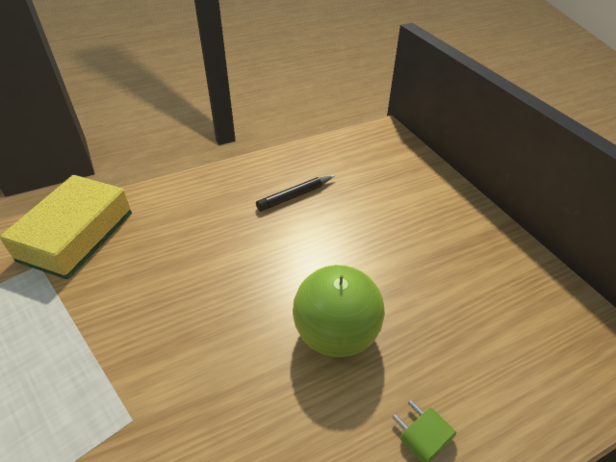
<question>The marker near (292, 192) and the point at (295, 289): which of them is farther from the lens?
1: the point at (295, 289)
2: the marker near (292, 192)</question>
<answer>2</answer>
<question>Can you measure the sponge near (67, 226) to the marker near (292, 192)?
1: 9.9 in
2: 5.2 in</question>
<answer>1</answer>
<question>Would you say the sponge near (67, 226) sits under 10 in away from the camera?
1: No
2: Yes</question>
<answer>1</answer>
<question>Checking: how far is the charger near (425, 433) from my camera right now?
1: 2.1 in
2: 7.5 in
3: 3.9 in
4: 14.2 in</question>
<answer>4</answer>
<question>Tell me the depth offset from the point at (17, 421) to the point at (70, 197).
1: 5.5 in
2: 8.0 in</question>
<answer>1</answer>
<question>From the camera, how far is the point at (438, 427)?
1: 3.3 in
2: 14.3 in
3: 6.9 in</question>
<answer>2</answer>
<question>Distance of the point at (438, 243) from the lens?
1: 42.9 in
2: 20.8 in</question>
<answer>2</answer>
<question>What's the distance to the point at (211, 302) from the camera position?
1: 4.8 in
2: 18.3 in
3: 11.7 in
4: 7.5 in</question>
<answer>2</answer>
